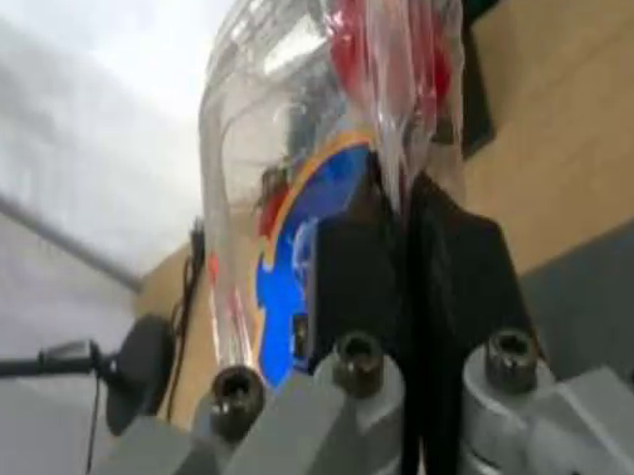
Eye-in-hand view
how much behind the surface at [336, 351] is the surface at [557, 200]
About 17.1 inches.
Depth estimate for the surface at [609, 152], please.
About 19.8 inches.
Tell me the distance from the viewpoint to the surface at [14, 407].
About 48.1 inches.
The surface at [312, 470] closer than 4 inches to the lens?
Yes.
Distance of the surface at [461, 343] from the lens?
About 3.7 inches.
